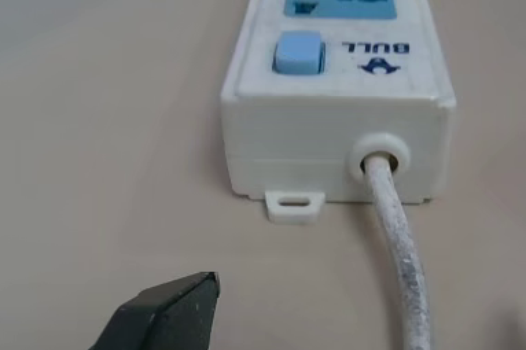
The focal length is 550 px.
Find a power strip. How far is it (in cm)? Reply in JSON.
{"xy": [337, 78], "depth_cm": 12.6}
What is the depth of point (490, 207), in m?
0.146
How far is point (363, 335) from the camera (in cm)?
11.6
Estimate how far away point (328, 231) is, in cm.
13.8
